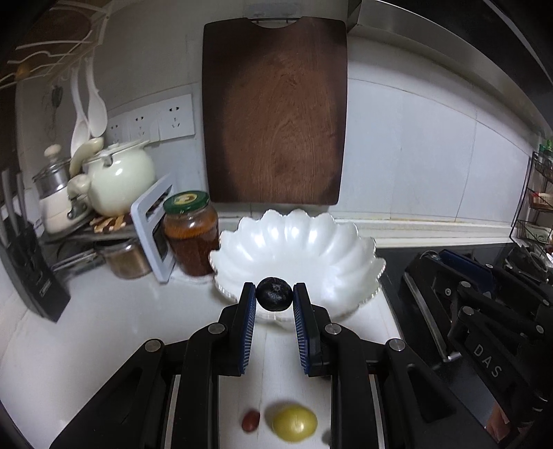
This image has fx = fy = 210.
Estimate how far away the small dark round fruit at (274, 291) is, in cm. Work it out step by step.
Real span ≈ 2.1 cm
Endpoints: (274, 277), (274, 312)
Span in pixels = 312 - 277 = 35 px
Depth = focal length * real span / span in pixels = 210 * 2.1 / 35 = 12.6 cm
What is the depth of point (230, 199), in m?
0.430
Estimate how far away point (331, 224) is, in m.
0.433
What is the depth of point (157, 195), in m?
0.340
